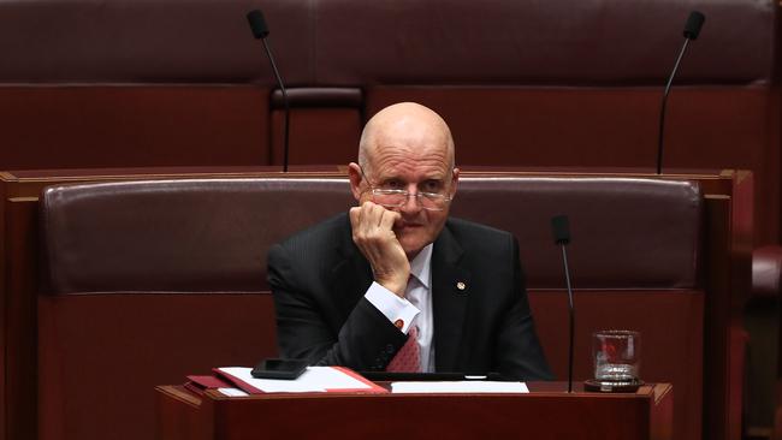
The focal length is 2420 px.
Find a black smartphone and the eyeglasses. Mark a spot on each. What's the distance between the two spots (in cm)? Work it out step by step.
Black smartphone: at (279, 369), depth ~ 403.0 cm
Eyeglasses: at (404, 195), depth ~ 461.2 cm
Offset across the image ~ 36.4 cm
Depth offset = 461.2 - 403.0 = 58.2 cm
Straight-line distance = sqrt(offset across the image**2 + depth offset**2) = sqrt(36.4**2 + 58.2**2) = 68.6 cm
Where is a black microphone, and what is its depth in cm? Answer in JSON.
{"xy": [563, 242], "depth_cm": 419.6}
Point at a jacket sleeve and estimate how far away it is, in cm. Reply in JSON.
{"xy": [324, 321], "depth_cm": 469.0}
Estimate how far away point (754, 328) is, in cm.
522.4
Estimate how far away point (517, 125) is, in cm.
591.3
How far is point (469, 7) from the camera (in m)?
5.879
